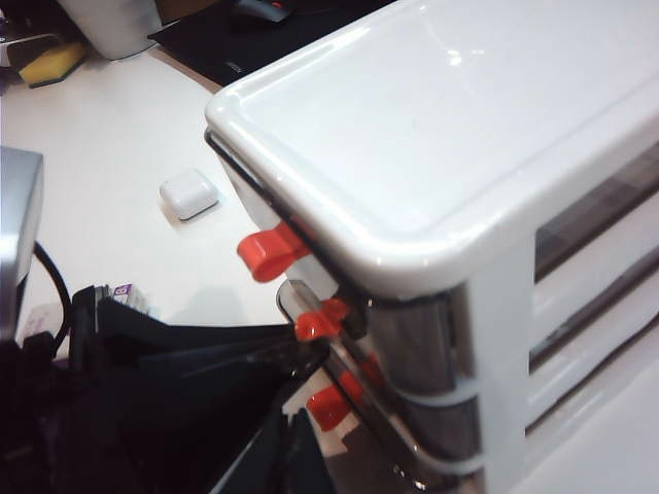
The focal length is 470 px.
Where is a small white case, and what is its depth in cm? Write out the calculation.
Location: (188, 192)
Opposite edges: (168, 204), (209, 181)
Size in pixels = √((209 - 168)² + (204 - 181)²) = 47 px
Real size ≈ 4.0 cm
Distance = focal length × real size / size in pixels = 470 × 4.0 / 47 = 40.0 cm
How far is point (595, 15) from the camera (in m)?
0.165
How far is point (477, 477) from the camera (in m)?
0.180
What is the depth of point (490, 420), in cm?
14.9
